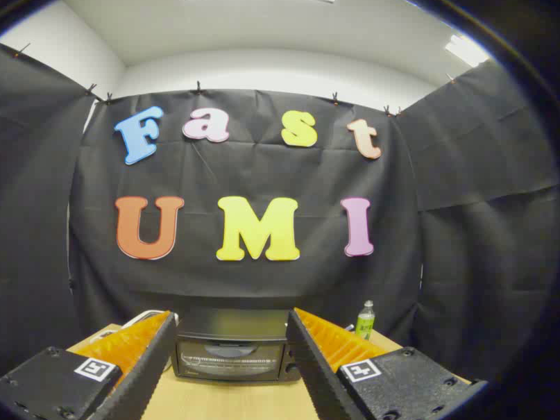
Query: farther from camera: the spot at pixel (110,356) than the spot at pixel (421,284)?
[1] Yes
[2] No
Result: 2
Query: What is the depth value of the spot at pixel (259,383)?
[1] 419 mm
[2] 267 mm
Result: 1
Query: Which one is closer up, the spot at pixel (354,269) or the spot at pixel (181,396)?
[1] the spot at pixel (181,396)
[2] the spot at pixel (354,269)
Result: 1
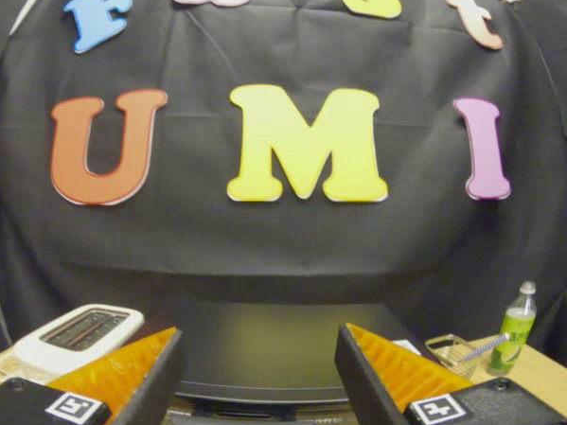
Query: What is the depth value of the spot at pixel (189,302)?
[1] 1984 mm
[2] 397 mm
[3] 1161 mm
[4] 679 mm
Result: 2
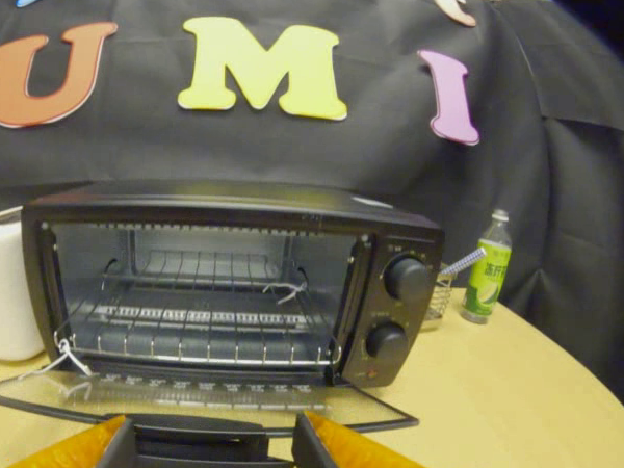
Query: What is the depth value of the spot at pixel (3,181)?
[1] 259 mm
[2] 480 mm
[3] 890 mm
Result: 2
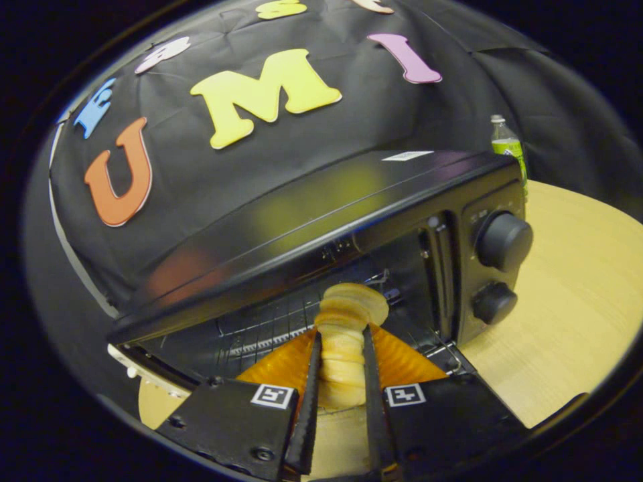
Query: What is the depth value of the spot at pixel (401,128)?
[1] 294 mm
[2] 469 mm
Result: 2
